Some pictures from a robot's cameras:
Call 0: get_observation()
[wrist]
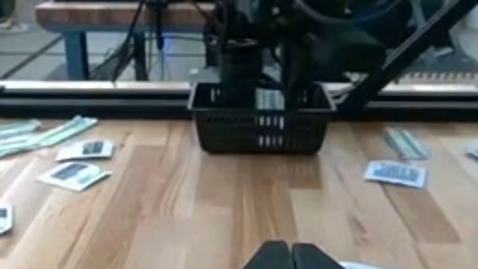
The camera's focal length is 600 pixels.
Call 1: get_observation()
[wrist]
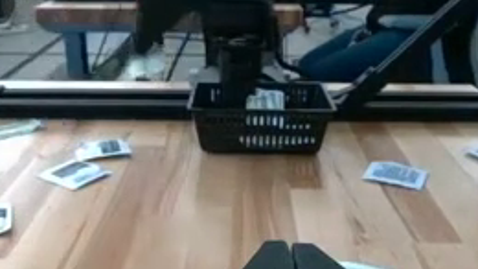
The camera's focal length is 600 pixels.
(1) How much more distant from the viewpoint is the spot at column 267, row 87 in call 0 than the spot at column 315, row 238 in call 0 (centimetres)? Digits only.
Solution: 23.8
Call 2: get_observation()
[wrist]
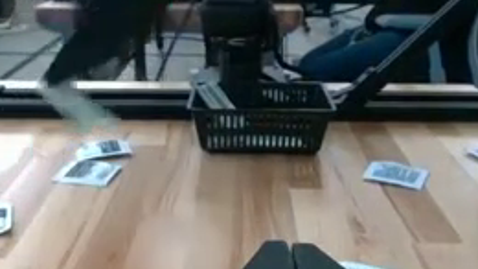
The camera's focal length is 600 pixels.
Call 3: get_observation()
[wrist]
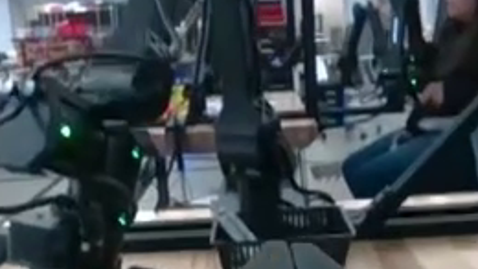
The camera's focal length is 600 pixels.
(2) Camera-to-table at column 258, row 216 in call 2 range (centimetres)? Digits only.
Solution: 51.1
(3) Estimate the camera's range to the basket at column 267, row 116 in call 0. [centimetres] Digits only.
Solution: 63.2
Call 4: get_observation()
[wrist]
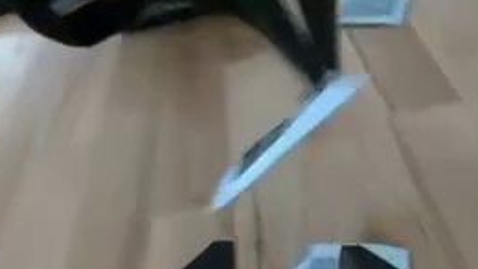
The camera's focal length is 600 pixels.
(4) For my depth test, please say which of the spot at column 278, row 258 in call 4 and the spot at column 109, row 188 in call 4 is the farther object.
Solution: spot at column 109, row 188 in call 4
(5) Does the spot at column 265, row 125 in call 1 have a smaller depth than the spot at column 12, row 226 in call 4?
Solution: No
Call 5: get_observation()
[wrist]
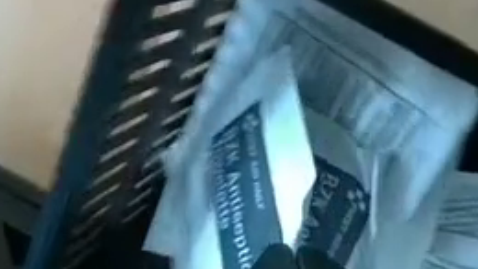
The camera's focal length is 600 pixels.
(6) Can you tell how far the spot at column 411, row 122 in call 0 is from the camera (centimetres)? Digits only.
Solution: 75.1
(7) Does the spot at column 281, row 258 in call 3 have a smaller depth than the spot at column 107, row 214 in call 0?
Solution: Yes
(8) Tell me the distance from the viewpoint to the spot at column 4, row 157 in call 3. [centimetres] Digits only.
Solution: 44.2
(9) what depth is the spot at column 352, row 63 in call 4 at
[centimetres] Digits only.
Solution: 39.1
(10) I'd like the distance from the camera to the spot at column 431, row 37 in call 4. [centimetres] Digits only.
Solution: 39.6
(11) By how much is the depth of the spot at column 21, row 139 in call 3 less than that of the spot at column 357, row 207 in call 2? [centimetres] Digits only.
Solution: 9.1
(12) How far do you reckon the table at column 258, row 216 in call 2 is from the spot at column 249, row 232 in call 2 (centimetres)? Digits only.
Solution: 2.8
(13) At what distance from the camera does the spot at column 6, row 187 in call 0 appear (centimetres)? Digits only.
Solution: 56.1
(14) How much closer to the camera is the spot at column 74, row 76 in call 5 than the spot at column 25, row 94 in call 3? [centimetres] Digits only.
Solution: 27.9
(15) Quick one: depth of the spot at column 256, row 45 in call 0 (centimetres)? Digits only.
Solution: 71.3
